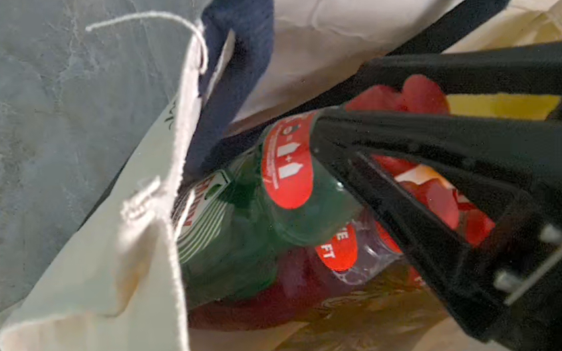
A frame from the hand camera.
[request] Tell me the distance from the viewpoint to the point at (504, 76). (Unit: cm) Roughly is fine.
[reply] It's about 17cm away.
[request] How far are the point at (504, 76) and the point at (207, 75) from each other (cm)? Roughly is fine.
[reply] It's about 10cm.
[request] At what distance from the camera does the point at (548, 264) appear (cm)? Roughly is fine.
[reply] Close to 14cm.
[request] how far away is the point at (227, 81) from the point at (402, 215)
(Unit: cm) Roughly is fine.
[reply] Roughly 7cm in a straight line.
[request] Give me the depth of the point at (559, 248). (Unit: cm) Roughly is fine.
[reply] Roughly 13cm from the viewpoint.
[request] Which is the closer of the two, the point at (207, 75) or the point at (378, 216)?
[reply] The point at (207, 75), I think.
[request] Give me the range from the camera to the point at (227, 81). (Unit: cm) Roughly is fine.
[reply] Somewhere near 16cm.
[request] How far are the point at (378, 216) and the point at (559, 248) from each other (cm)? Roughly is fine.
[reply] Straight line: 5cm.
